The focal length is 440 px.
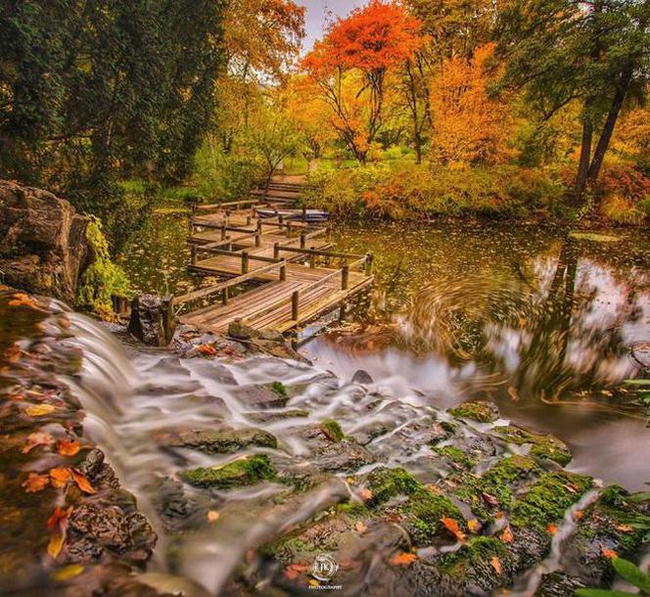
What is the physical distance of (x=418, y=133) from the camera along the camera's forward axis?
29.1 meters

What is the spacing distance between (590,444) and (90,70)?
1095 centimetres

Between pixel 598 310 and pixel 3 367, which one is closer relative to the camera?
pixel 3 367

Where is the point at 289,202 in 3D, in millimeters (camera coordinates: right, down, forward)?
(-2353, -6349, 28812)

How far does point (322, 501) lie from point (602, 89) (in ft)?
80.8

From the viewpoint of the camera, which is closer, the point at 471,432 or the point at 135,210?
the point at 471,432

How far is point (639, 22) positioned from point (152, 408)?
26434mm

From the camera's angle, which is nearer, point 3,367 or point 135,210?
point 3,367

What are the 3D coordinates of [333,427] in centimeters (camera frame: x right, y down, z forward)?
(11, 167, 566)

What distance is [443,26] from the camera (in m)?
26.5

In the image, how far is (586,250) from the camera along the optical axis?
19500mm

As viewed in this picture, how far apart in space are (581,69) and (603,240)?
8.65 meters

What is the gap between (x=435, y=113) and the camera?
26266 mm

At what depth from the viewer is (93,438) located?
3.78 meters

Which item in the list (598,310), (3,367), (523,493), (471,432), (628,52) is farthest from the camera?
(628,52)

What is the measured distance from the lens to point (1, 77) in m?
6.83

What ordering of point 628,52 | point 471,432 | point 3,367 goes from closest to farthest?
point 3,367
point 471,432
point 628,52

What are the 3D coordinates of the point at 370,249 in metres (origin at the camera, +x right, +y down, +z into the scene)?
(2.01, -2.19, 19.34)

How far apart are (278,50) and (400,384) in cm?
2657

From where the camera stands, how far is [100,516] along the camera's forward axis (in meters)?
2.93

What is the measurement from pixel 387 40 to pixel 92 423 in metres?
26.0

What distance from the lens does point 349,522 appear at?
12.2 ft

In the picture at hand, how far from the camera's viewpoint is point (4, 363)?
409 centimetres
